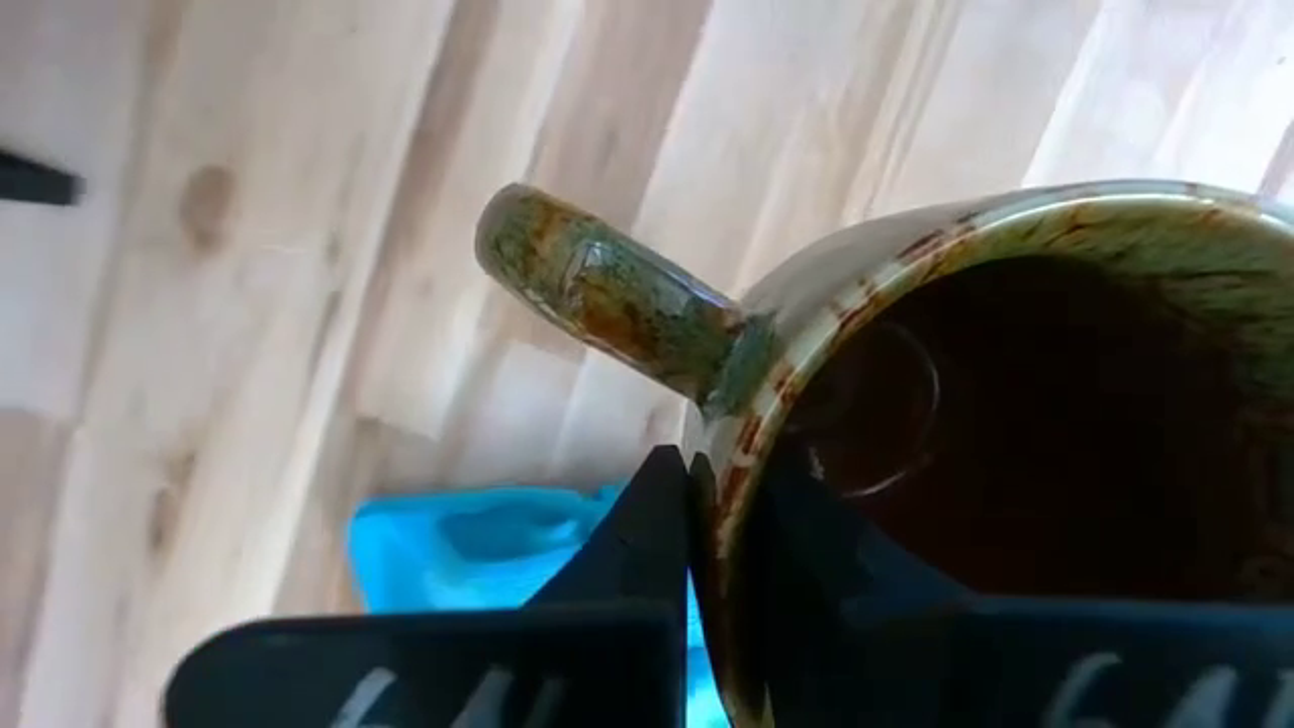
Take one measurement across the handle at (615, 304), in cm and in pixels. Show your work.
Physical size: about 1.9 cm
Opposite edges: (591, 344), (649, 249)
Size in the image = sqrt((649 - 591)^2 + (344 - 249)^2) = 111 px
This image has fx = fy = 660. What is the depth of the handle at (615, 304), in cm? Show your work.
Distance = focal length * physical size / size in the image = 660 * 1.9 / 111 = 11.3 cm
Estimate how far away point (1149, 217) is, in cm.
8.7
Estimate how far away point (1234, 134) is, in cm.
25.5
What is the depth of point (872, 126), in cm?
24.9
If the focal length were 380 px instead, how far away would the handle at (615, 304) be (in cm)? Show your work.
Distance = focal length * physical size / size in the image = 380 * 1.9 / 111 = 6.5 cm
